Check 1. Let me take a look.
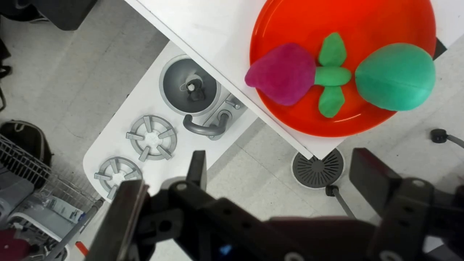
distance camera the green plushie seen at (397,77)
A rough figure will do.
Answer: It's roughly 0.24 m from the lens.
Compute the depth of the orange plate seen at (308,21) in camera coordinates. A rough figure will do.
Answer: It's 0.28 m away.
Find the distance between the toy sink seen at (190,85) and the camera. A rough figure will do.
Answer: About 0.73 m from the camera.
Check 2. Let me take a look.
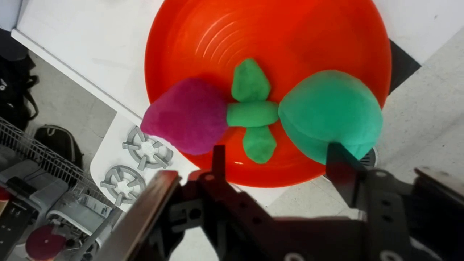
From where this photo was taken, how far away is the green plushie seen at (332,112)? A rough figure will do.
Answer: Around 0.16 m.
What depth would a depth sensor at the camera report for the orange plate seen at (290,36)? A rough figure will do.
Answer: Looks like 0.20 m.
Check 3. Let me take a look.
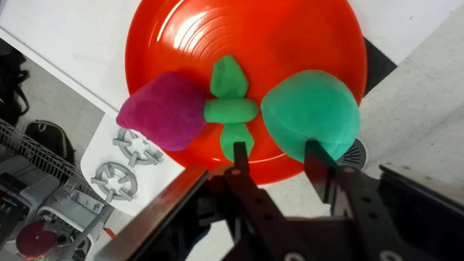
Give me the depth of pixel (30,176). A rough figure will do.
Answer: The camera is 1.21 m from pixel (30,176).
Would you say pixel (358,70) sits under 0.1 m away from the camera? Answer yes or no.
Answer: no
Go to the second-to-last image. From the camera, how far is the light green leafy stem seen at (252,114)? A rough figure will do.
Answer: I'd say 0.21 m.
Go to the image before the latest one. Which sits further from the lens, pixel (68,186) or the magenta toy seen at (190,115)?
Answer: Pixel (68,186) is the more distant one.
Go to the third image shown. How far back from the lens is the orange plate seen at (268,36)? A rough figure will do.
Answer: It's roughly 0.20 m from the lens.
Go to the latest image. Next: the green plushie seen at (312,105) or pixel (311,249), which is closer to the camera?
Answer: Pixel (311,249).
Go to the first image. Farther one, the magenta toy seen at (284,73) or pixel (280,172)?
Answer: It would be pixel (280,172).
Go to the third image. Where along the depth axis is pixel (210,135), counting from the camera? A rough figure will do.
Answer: Close to 0.24 m.
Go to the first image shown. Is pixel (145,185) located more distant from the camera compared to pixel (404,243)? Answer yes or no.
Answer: yes
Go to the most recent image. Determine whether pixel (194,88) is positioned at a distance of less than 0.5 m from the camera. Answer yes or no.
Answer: yes
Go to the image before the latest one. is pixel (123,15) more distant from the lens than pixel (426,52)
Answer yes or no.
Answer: yes
